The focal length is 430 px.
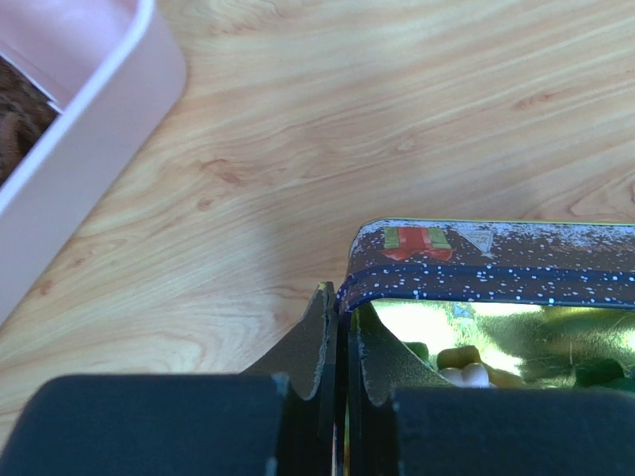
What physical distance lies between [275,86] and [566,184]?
0.582 feet

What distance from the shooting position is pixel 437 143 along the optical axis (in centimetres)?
24.1

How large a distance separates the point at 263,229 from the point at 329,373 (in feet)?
0.557

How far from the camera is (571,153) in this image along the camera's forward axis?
0.242 metres

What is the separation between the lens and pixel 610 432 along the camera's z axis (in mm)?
29

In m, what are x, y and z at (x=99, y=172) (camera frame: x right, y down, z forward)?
(-0.102, -0.031, 0.209)

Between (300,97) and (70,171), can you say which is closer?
(70,171)

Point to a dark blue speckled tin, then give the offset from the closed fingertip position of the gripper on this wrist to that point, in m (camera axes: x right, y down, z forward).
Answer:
(563, 262), offset (0.049, -0.014, -0.051)

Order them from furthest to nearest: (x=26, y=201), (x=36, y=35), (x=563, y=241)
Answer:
(x=36, y=35), (x=26, y=201), (x=563, y=241)

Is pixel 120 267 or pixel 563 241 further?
pixel 120 267

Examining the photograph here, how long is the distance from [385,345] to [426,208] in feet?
0.537

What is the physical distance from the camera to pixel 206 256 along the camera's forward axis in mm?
241

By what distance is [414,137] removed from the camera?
24.1 cm

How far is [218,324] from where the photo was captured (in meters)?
0.243

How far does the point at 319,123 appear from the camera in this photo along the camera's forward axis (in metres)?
0.240

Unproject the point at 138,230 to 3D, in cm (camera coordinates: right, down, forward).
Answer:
(-9.7, -0.4, 24.1)

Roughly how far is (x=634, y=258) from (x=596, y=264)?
11 millimetres

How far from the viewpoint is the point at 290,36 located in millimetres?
238
